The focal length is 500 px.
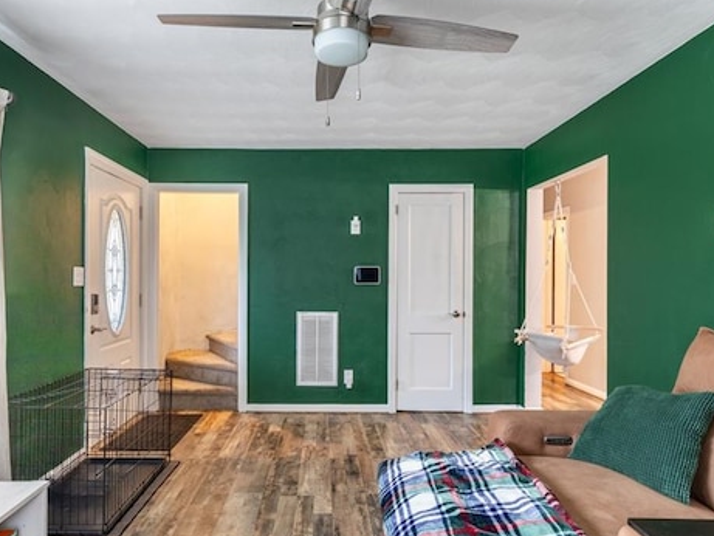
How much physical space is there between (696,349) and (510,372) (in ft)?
8.86

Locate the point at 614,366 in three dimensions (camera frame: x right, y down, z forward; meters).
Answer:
(1.65, 0.64, 3.29)

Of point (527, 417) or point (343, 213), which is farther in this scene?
point (343, 213)

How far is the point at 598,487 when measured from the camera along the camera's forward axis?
1.87 metres

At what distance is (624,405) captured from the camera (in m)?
2.17

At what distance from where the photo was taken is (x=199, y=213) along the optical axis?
5.92 meters

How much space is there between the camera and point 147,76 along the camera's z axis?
301 cm

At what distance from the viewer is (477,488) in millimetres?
1845

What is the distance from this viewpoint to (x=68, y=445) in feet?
10.5

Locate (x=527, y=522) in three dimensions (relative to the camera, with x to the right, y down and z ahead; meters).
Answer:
(0.53, 0.80, 1.58)

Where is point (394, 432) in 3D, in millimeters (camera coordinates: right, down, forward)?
(300, 1353, 4085)

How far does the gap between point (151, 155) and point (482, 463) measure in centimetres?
404

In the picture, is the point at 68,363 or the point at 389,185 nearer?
the point at 68,363

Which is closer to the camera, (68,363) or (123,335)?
(68,363)

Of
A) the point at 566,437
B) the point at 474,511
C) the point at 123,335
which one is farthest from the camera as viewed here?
the point at 123,335

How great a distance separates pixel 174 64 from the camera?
2832 mm

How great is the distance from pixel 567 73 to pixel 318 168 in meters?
2.34

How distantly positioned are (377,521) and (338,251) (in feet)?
8.67

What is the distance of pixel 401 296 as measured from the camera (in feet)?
15.6

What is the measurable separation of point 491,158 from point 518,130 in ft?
1.91

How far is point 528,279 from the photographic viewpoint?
187 inches

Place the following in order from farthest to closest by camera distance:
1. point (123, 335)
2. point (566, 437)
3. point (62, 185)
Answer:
point (123, 335)
point (62, 185)
point (566, 437)

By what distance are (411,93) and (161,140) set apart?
236 centimetres
